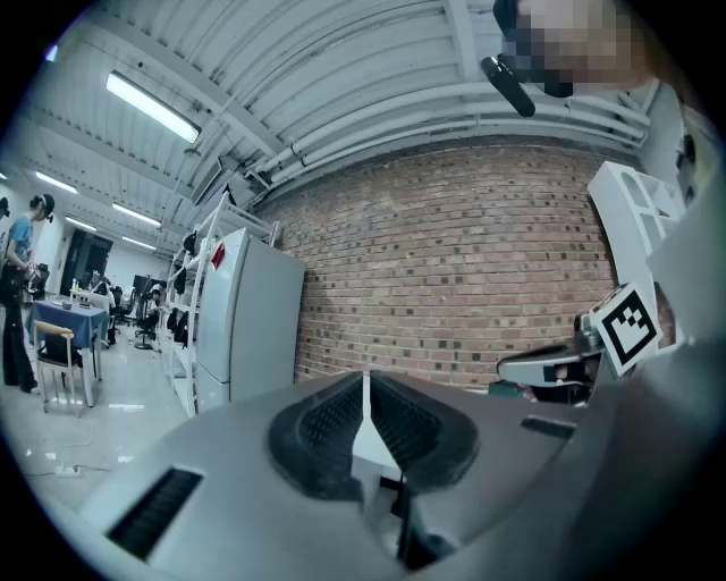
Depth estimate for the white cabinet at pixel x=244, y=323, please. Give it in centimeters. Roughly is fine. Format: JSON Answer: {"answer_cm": 83}
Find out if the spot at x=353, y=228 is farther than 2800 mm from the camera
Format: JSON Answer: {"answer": false}
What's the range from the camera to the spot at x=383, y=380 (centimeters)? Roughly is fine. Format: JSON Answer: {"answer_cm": 9}
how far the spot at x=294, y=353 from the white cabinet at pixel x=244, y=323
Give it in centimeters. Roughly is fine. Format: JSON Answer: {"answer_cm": 46}
